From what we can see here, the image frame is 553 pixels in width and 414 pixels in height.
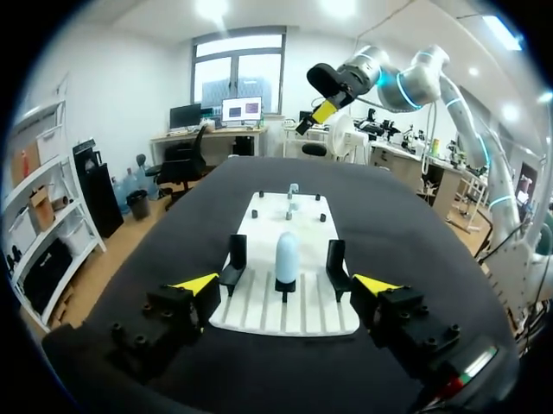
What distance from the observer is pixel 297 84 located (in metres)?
2.26

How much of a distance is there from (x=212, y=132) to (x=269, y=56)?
5.370ft

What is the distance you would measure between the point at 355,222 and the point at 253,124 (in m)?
2.33

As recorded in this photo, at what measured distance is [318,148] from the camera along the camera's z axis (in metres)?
2.05

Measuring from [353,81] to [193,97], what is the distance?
323.8cm

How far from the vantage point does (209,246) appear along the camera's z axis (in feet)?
0.83

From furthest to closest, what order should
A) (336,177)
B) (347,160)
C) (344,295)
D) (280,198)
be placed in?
(347,160)
(336,177)
(280,198)
(344,295)

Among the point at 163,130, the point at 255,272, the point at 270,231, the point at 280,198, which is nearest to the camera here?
the point at 255,272

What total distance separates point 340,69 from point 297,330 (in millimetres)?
477

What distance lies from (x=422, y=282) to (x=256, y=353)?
23.5cm

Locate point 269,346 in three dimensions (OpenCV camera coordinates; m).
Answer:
(-0.014, 0.127, 0.135)

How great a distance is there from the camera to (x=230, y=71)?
2.22 metres

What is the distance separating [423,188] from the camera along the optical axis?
4.754ft

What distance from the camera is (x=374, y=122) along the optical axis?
1676 millimetres

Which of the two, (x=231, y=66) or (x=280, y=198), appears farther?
(x=231, y=66)

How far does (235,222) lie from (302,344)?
0.23 metres

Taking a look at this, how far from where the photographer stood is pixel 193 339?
0.202 ft

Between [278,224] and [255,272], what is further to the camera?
[278,224]

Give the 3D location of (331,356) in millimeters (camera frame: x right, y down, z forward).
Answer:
(43, 135, 124)

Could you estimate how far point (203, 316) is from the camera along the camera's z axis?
0.249ft

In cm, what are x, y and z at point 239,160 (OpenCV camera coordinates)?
(-17.0, -19.0, 65.9)

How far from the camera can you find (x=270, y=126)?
99.00 inches

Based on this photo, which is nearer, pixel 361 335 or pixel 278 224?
pixel 361 335
